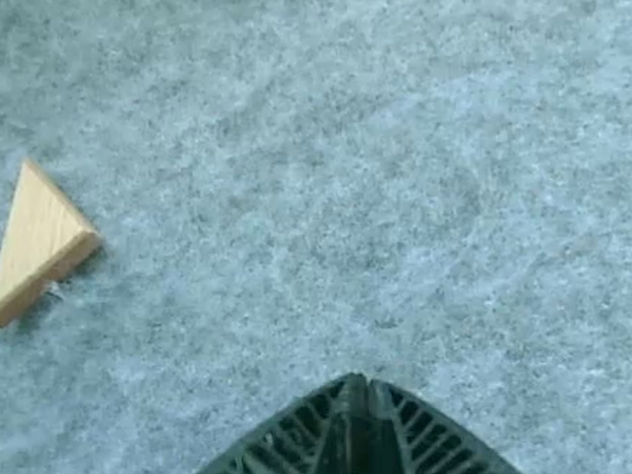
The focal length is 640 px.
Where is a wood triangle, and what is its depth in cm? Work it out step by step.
Position in the image: (39, 241)
Endpoints: (2, 241), (83, 261)
Apparent span = √((83 - 2)² + (261 - 241)²) = 83 px
Real span ≈ 2.2 cm
Depth = focal length × real span / apparent span = 640 × 2.2 / 83 = 17.0 cm
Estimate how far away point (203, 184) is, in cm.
18.1
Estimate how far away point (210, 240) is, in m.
0.174
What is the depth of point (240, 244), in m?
0.173
